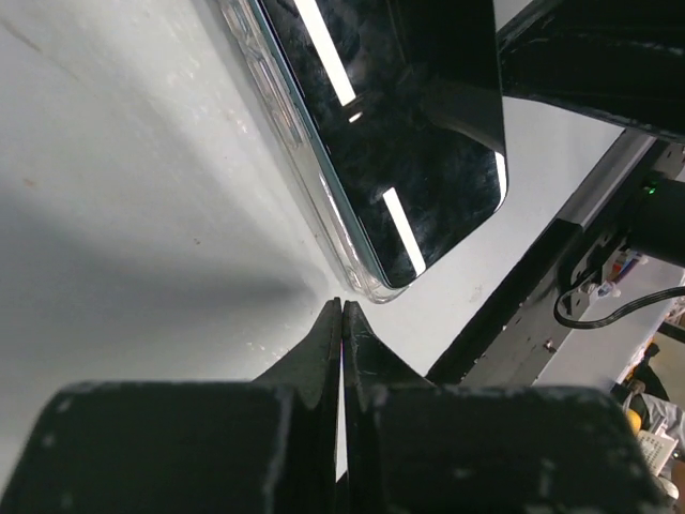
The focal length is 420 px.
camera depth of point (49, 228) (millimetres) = 94
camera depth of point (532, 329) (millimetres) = 317
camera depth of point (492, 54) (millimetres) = 140
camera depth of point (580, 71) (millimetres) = 133
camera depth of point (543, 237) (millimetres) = 303
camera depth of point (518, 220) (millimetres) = 241
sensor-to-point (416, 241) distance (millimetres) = 159
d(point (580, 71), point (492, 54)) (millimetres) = 28
